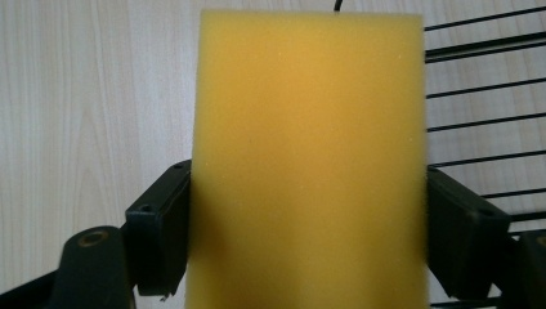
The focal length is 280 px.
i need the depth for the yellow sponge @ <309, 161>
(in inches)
Roughly 2.7 inches
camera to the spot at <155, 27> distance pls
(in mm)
Roughly 197 millimetres
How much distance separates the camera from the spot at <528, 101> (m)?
Roughly 0.168 metres
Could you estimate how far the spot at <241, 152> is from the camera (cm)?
Roughly 7.0 centimetres
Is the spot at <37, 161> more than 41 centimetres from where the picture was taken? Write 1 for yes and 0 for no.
0
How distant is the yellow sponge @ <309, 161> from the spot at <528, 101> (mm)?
Roughly 179 millimetres
